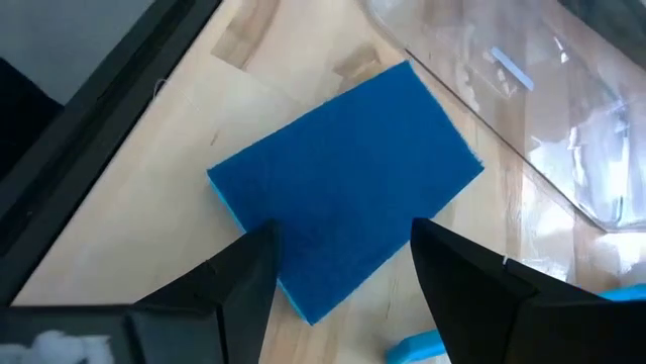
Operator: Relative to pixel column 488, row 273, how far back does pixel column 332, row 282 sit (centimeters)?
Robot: around 4.6 cm
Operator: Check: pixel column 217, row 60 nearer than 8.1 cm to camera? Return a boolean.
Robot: false
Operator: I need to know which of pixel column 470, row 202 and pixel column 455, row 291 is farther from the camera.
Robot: pixel column 470, row 202
